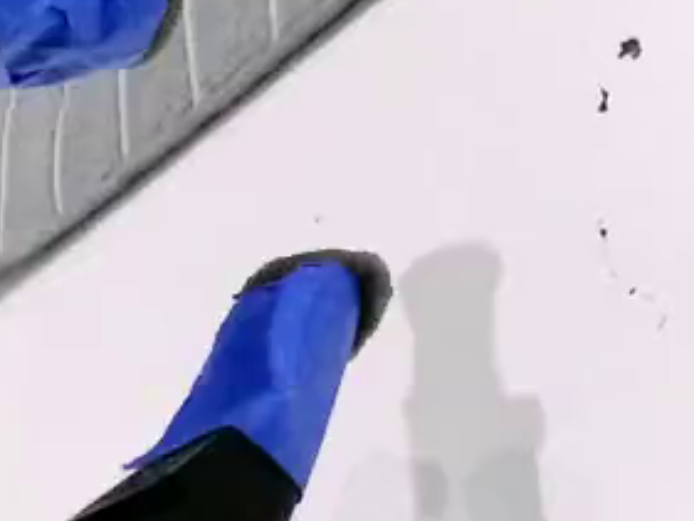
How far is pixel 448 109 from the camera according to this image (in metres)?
0.182

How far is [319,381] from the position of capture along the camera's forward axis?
0.402 ft

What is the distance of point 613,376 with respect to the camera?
145 millimetres

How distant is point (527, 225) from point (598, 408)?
3.1 centimetres

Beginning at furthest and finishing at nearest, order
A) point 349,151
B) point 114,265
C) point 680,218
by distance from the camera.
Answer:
point 114,265
point 349,151
point 680,218

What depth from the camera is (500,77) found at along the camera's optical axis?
0.176m

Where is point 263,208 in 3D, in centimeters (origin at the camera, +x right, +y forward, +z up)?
(-1.6, 21.0, 1.0)

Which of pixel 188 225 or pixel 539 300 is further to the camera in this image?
pixel 188 225

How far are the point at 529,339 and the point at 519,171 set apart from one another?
2.7cm

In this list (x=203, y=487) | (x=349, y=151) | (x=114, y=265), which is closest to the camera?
(x=203, y=487)

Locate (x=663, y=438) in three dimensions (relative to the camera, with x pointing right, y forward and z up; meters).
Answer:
(0.039, 0.137, -0.022)

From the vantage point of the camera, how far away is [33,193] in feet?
0.907

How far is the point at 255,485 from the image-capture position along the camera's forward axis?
0.339ft

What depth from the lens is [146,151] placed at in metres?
0.243

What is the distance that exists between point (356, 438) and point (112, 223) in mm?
99

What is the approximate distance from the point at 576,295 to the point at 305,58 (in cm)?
8.7

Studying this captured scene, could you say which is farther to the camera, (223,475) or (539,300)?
(539,300)

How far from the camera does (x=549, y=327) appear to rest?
0.507 ft

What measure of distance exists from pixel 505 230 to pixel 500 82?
26 millimetres

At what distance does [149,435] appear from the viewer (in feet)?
0.701

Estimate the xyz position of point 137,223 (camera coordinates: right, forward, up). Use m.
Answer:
(-0.044, 0.241, 0.008)

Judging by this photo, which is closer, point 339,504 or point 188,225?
point 339,504

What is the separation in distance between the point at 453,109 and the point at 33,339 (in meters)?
0.123
